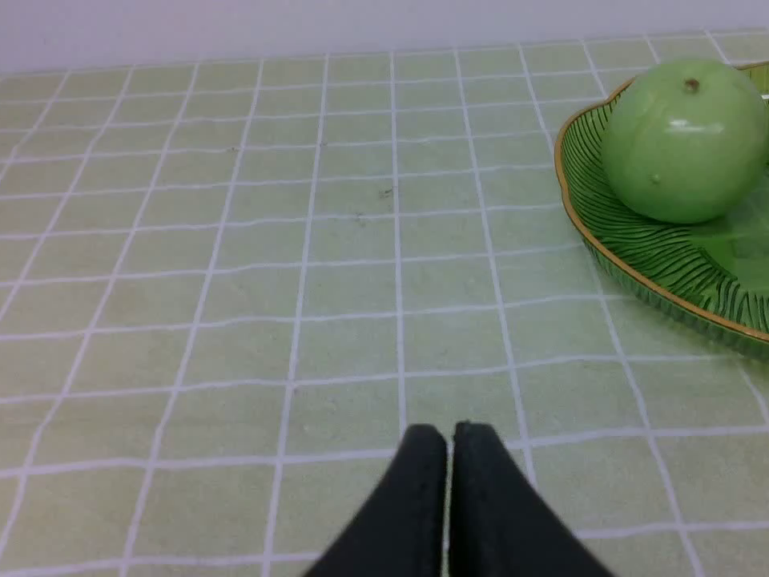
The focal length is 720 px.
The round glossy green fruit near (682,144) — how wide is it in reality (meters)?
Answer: I'd say 0.076 meters.
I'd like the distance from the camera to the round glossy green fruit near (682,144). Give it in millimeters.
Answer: Somewhere near 339 millimeters.
